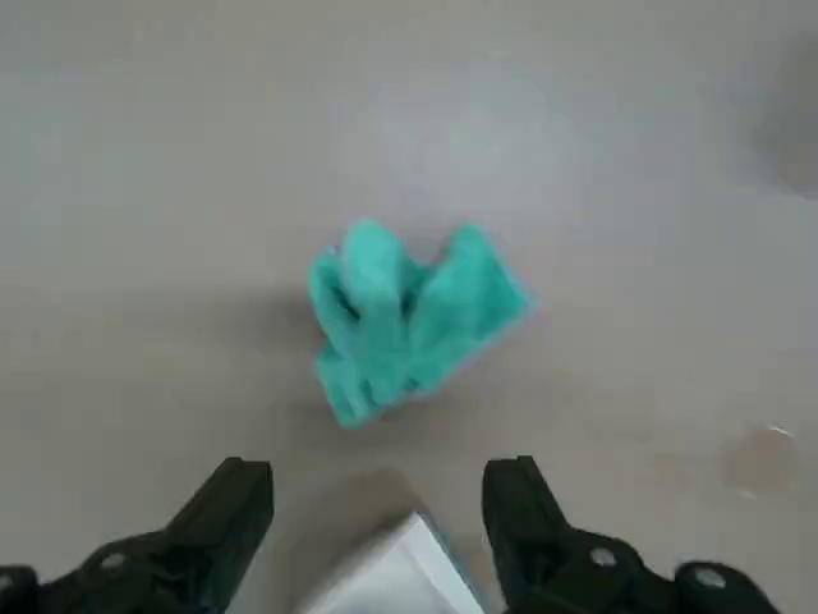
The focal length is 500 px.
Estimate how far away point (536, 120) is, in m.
0.30
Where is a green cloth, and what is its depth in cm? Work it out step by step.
Location: (401, 320)
Edges: (317, 359), (489, 243)
Span in pixels = sqrt((489 - 317)^2 + (359 - 243)^2) = 207 px
Physical span ≈ 12.2 cm
Depth = focal length * physical span / span in pixels = 500 * 12.2 / 207 = 29.5 cm
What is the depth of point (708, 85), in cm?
29.5
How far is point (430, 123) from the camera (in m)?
0.30
